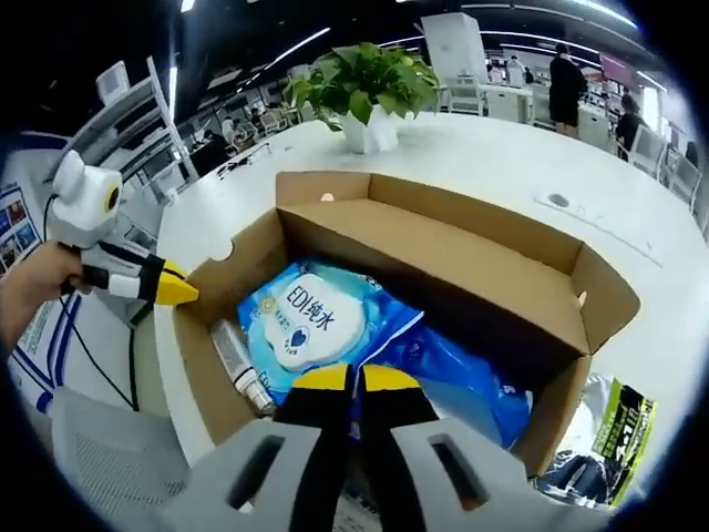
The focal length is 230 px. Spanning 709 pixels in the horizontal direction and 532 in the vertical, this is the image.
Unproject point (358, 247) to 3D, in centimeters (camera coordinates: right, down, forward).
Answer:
(0.2, -1.0, 16.6)

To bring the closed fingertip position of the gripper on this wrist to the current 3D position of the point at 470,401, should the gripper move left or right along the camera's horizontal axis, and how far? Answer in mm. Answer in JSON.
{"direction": "right", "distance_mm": 51}

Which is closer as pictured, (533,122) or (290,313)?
(290,313)

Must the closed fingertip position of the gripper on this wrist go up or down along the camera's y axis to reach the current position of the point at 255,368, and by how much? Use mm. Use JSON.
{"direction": "down", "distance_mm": 29}

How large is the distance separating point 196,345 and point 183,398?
0.372ft

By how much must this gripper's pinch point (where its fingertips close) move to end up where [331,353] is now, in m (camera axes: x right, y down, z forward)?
(-0.025, 0.000, 0.007)

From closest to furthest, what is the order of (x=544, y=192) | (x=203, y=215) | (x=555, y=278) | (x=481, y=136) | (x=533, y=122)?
(x=555, y=278)
(x=544, y=192)
(x=481, y=136)
(x=203, y=215)
(x=533, y=122)

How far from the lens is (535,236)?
0.188 meters

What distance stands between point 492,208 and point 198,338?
32.5cm

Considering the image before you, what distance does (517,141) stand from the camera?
469 millimetres

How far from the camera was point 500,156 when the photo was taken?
1.346ft

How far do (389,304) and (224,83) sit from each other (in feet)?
22.625

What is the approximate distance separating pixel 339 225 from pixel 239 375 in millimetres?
157

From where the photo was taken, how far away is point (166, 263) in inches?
7.49

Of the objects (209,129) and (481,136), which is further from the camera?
(209,129)

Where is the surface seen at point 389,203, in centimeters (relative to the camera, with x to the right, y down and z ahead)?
(4.8, -8.2, 31.6)

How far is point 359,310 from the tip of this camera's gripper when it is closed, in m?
0.033

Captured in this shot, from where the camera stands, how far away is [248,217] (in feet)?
1.527

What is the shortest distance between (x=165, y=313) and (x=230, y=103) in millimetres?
6561

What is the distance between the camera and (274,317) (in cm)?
17.9

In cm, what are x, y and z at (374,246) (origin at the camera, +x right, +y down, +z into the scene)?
(1.3, -1.0, 15.3)

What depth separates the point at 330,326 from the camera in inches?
5.86

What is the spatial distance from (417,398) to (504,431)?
2.60 inches

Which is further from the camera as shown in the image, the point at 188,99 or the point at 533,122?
the point at 188,99

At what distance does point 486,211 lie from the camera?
222 millimetres

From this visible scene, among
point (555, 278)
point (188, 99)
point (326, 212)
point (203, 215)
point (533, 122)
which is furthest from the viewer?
point (188, 99)

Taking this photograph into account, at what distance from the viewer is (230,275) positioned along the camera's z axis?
225 millimetres
